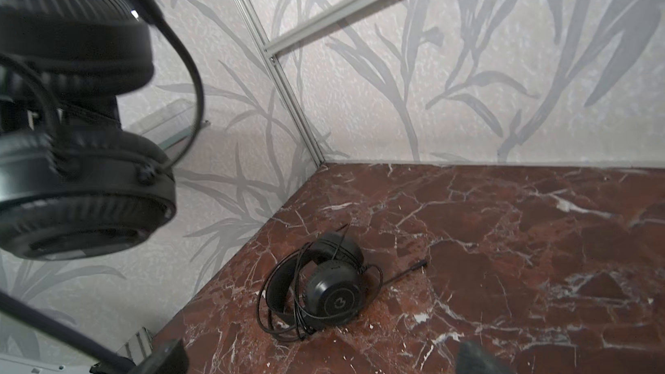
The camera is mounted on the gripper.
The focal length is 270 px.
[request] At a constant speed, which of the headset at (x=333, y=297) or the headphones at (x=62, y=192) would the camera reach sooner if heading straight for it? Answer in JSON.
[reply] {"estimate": "the headphones"}
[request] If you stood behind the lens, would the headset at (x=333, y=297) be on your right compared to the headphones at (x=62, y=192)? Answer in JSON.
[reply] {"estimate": "yes"}
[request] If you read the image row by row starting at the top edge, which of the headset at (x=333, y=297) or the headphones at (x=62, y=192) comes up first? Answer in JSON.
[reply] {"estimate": "the headphones"}
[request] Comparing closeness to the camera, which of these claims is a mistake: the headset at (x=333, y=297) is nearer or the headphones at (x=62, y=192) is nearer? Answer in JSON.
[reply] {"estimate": "the headset is nearer"}
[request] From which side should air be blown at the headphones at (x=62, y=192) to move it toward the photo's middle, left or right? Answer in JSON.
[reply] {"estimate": "left"}
